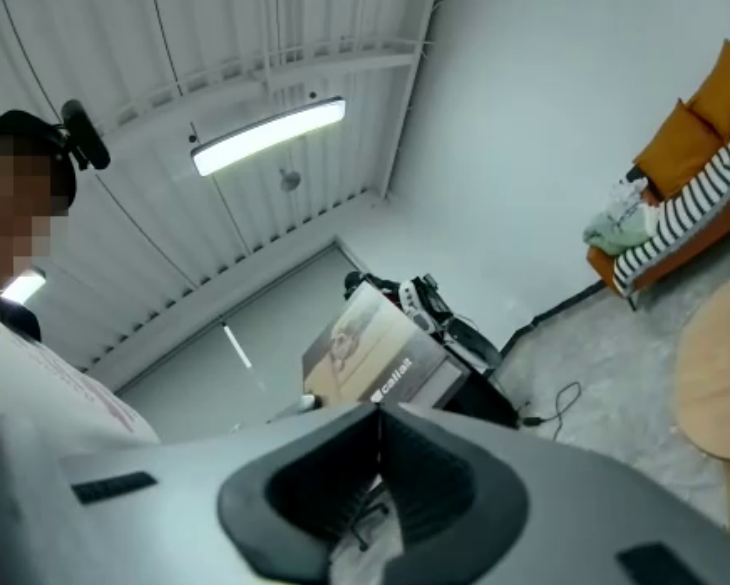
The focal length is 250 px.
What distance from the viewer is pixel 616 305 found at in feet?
3.850

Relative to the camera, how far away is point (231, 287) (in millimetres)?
2241

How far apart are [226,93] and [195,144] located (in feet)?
1.310

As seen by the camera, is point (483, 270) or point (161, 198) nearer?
point (161, 198)

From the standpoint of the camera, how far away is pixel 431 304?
4.588 feet

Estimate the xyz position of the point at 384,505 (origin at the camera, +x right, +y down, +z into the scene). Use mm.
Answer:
(105, 1423, 1424)

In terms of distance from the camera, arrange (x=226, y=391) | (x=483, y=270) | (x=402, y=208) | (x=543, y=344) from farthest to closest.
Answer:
(x=402, y=208) → (x=483, y=270) → (x=226, y=391) → (x=543, y=344)

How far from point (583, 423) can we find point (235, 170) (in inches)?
97.56

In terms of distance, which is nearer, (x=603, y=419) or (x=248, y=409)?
(x=603, y=419)

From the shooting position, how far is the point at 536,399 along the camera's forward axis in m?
1.289

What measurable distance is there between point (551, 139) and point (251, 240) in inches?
100.11

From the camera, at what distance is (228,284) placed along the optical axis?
7.371 ft

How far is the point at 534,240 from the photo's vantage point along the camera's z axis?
5.796 ft

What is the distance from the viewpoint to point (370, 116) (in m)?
1.960

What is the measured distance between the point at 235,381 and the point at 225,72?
2249 millimetres

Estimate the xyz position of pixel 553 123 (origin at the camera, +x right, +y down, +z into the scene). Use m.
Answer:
(1.191, -1.075, 1.168)

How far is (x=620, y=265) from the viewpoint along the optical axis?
907 millimetres
